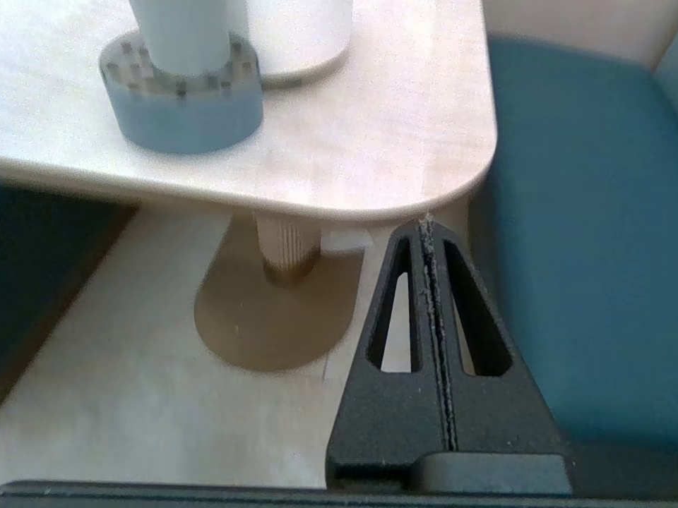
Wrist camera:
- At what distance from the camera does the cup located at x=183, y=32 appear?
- About 13.3 in
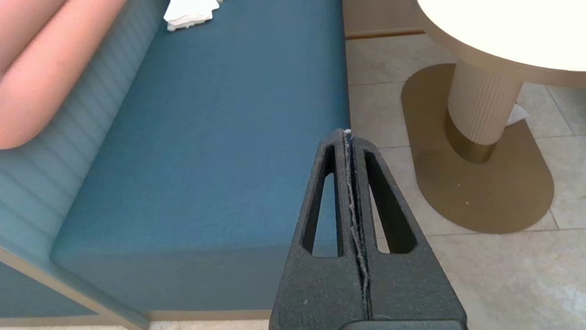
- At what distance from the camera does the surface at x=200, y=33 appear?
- About 40.0 in
